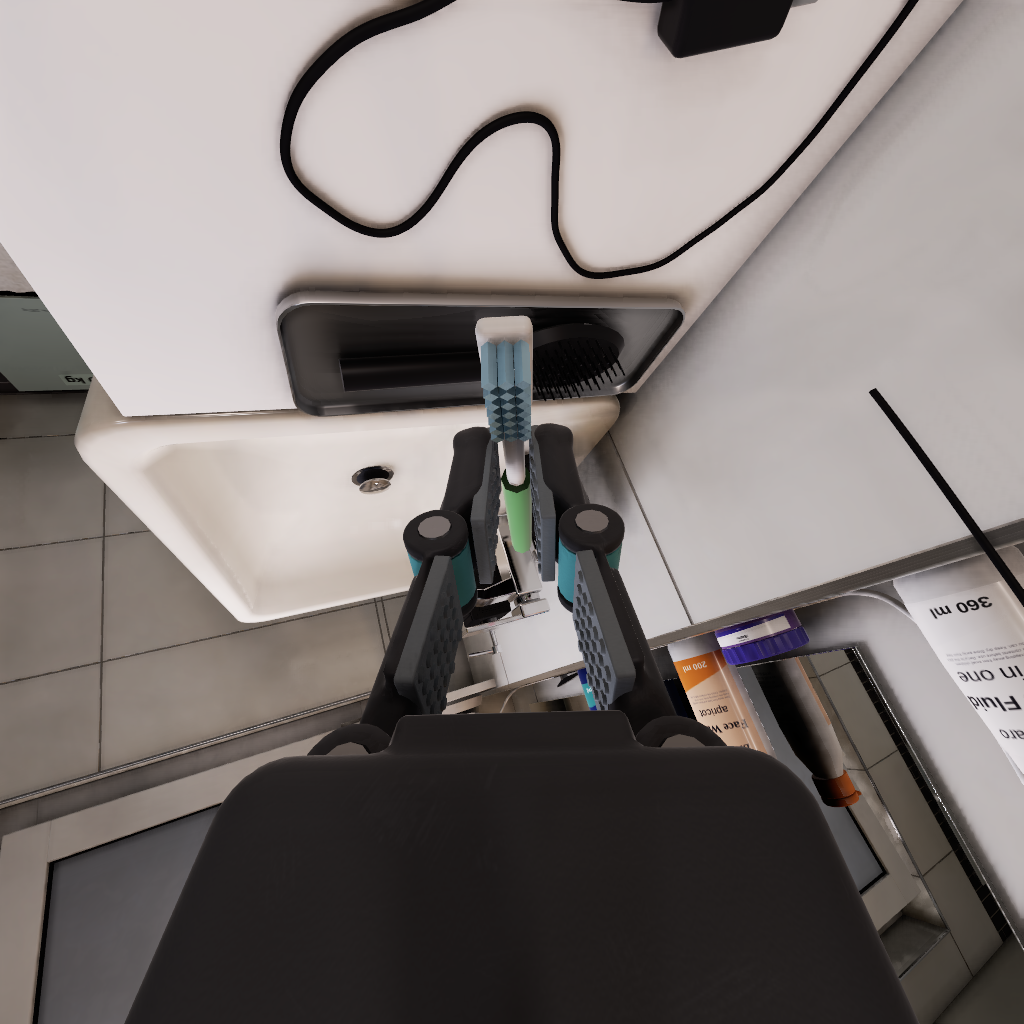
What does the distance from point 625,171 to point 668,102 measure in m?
0.03

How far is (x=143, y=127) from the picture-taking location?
17.2 centimetres

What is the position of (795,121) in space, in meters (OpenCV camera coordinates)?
(0.158, -0.217, 0.249)

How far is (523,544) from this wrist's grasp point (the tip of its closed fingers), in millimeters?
113

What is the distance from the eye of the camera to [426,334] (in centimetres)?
30.7

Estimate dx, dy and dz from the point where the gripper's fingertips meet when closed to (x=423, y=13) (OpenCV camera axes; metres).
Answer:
(-0.033, -0.174, 0.028)

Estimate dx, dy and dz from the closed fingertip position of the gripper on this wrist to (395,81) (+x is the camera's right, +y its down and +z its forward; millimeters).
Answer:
(-48, -167, 46)

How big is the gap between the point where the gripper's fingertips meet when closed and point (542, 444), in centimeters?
1.5

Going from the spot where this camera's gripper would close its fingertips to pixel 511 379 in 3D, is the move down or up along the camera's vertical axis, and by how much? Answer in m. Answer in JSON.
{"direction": "up", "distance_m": 0.019}

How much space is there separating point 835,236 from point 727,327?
88mm

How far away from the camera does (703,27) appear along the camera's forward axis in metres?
0.18

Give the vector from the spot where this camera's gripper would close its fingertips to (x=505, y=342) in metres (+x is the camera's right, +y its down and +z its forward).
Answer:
(-0.002, -0.027, -0.042)

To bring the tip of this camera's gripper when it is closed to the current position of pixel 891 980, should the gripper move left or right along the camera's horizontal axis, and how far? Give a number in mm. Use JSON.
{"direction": "right", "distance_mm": 32}

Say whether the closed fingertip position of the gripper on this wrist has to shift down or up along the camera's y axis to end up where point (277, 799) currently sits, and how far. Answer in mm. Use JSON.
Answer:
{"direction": "down", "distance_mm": 41}

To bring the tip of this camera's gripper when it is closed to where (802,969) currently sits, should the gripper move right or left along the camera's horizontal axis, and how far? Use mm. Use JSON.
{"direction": "right", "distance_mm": 24}

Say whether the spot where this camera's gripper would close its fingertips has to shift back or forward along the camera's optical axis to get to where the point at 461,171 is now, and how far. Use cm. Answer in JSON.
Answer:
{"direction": "forward", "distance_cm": 8.5}

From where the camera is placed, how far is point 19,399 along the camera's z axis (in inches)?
45.31

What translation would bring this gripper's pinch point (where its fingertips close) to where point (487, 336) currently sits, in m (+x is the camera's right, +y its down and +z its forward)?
(-0.006, -0.028, -0.043)

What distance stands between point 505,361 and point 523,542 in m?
0.16

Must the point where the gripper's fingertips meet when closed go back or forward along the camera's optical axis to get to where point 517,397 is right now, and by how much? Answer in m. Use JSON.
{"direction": "back", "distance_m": 0.036}
